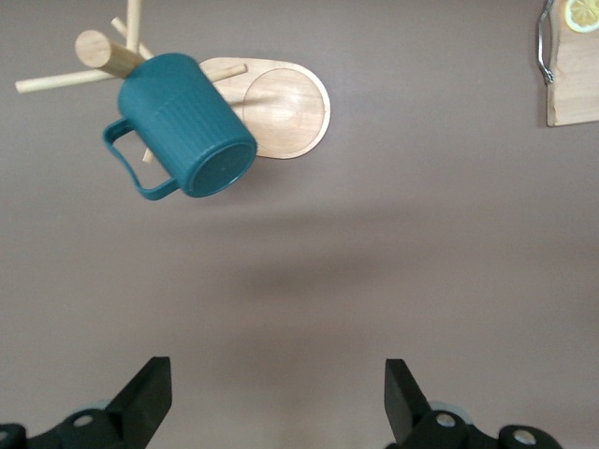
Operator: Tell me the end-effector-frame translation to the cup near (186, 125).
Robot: 3.1 in to the left, 5.2 in up, 5.0 in forward.
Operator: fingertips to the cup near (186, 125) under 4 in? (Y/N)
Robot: N.
